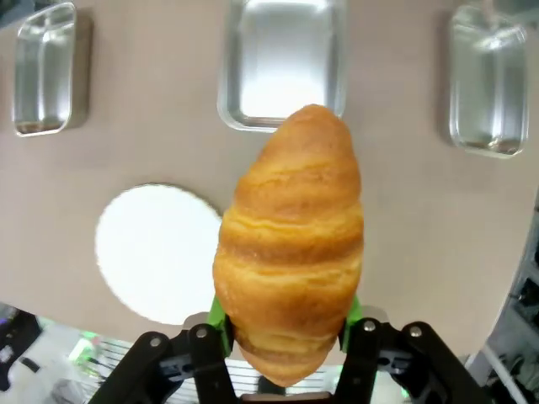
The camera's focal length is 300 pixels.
the bread width = 5.3 centimeters
depth of the steel tray = 34.3 centimeters
